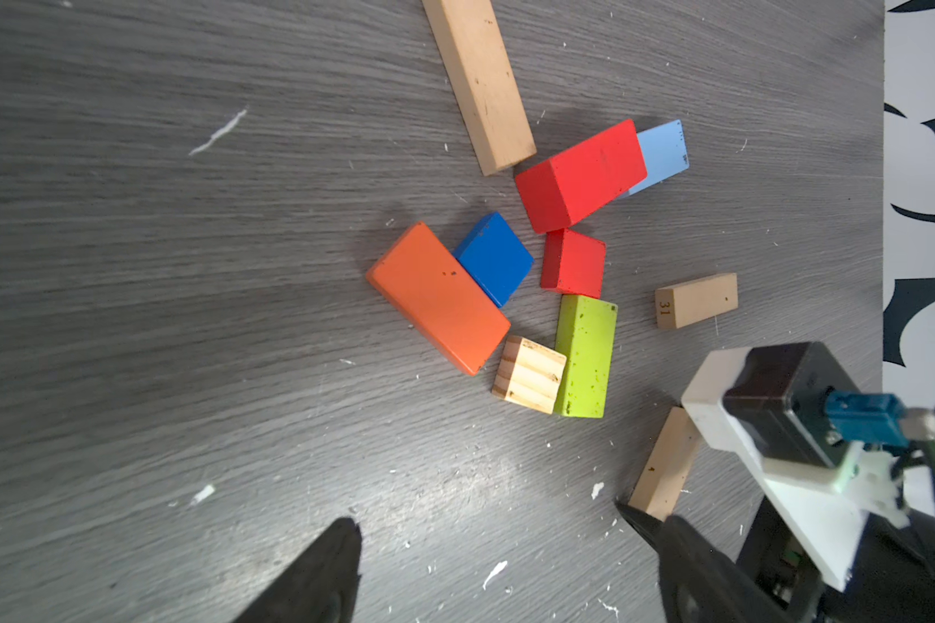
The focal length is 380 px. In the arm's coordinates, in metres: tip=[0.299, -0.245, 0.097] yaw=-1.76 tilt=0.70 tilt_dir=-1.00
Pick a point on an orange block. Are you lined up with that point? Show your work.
Orange block: pixel (436, 300)
Where the gripper would land if it went straight down: (398, 446)
Gap right in the picture ≈ 0.011 m
Gap up in the picture ≈ 0.059 m
Picture right, in the arm's axes = (cos(yaw), sin(yaw)) = (cos(-1.76), sin(-1.76)) = (-0.188, -0.982)
Picture up, in the arm's axes = (-sin(yaw), cos(yaw)) = (0.982, -0.188)
Move = gap right × picture right + gap up × picture up = 0.011 × (-0.188, -0.982) + 0.059 × (0.982, -0.188) = (0.056, -0.022) m
New position = tip + move = (0.299, -0.245) + (0.056, -0.022) = (0.355, -0.267) m
Length of the move = √(0.056² + (-0.022)²) = 0.060 m
Lined up (within 0.02 m)? 0.060 ≥ 0.02, so no
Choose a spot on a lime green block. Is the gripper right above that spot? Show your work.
Lime green block: pixel (586, 355)
Where the gripper would land if it went straight down: (398, 446)
Gap right in the picture ≈ 0.096 m
Gap up in the picture ≈ 0.034 m
Picture right, in the arm's axes = (cos(yaw), sin(yaw)) = (cos(-1.76), sin(-1.76)) = (-0.188, -0.982)
Picture up, in the arm's axes = (-sin(yaw), cos(yaw)) = (0.982, -0.188)
Move = gap right × picture right + gap up × picture up = 0.096 × (-0.188, -0.982) + 0.034 × (0.982, -0.188) = (0.015, -0.101) m
New position = tip + move = (0.299, -0.245) + (0.015, -0.101) = (0.314, -0.346) m
Length of the move = √(0.015² + (-0.101)²) = 0.102 m
Lined up (within 0.02 m)? 0.102 ≥ 0.02, so no
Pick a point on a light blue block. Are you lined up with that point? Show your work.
Light blue block: pixel (662, 156)
Where the gripper would land if it went straight down: (398, 446)
Gap right in the picture ≈ 0.154 m
Gap up in the picture ≈ 0.143 m
Picture right, in the arm's axes = (cos(yaw), sin(yaw)) = (cos(-1.76), sin(-1.76)) = (-0.188, -0.982)
Picture up, in the arm's axes = (-sin(yaw), cos(yaw)) = (0.982, -0.188)
Move = gap right × picture right + gap up × picture up = 0.154 × (-0.188, -0.982) + 0.143 × (0.982, -0.188) = (0.111, -0.178) m
New position = tip + move = (0.299, -0.245) + (0.111, -0.178) = (0.410, -0.423) m
Length of the move = √(0.111² + (-0.178)²) = 0.210 m
Lined up (within 0.02 m)? 0.210 ≥ 0.02, so no
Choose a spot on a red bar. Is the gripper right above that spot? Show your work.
Red bar: pixel (579, 176)
Where the gripper would land if it went straight down: (398, 446)
Gap right in the picture ≈ 0.076 m
Gap up in the picture ≈ 0.114 m
Picture right, in the arm's axes = (cos(yaw), sin(yaw)) = (cos(-1.76), sin(-1.76)) = (-0.188, -0.982)
Picture up, in the arm's axes = (-sin(yaw), cos(yaw)) = (0.982, -0.188)
Move = gap right × picture right + gap up × picture up = 0.076 × (-0.188, -0.982) + 0.114 × (0.982, -0.188) = (0.098, -0.096) m
New position = tip + move = (0.299, -0.245) + (0.098, -0.096) = (0.397, -0.341) m
Length of the move = √(0.098² + (-0.096)²) = 0.137 m
Lined up (within 0.02 m)? 0.137 ≥ 0.02, so no
